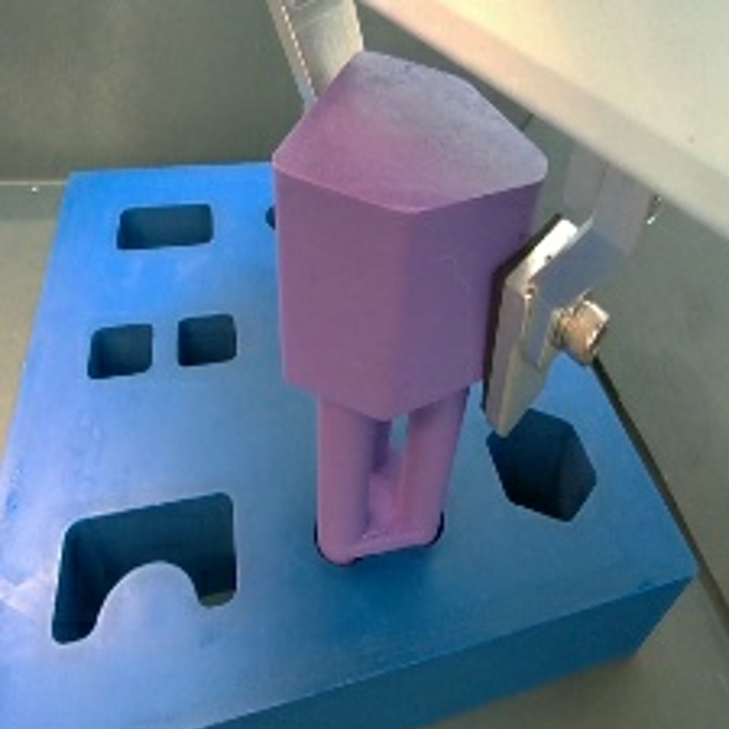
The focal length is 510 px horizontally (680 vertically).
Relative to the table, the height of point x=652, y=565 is 5 centimeters.
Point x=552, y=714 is 0 centimeters above the table.
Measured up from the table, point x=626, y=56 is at 18 centimeters.
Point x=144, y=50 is 5 centimeters above the table.
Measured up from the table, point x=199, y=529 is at 3 centimeters.
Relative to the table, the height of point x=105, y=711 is 5 centimeters.
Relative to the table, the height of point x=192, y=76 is 4 centimeters.
